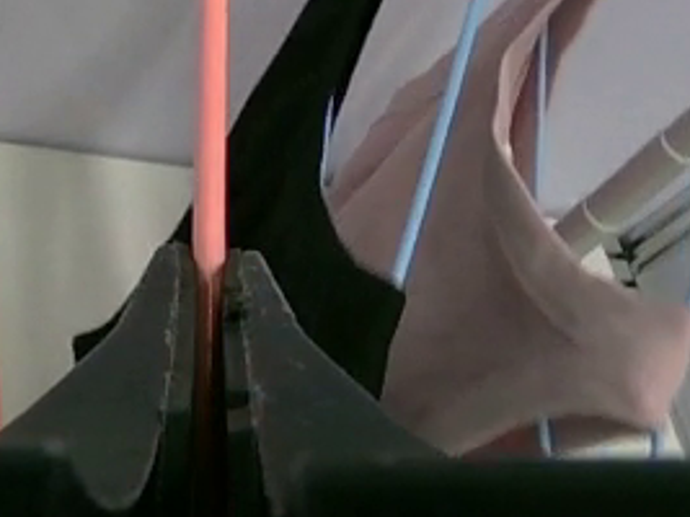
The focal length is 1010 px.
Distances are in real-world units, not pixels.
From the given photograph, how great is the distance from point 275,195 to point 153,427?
1.038ft

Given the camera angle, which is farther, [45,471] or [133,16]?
[133,16]

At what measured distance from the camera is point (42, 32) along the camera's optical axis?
0.60 metres

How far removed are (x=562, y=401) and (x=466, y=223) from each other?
0.13 meters

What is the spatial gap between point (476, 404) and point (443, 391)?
0.108ft

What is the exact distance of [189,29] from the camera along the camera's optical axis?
627 mm

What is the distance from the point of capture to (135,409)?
0.287 ft

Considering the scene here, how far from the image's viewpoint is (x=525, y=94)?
1.626ft

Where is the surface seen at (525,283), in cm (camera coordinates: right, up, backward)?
(6.9, -0.9, -40.6)

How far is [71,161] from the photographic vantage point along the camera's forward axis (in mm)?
708

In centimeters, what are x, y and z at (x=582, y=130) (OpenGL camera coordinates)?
(19.0, 10.5, -83.1)

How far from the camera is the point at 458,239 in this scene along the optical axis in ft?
1.57

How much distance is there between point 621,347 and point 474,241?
0.396ft

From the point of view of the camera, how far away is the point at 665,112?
2.727ft

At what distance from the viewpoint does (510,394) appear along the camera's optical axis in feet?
1.28

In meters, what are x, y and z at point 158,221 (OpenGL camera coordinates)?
(-0.136, 0.027, -0.724)

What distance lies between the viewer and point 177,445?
0.262 feet

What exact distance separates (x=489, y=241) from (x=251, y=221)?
0.11m

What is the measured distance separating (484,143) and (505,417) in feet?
0.45
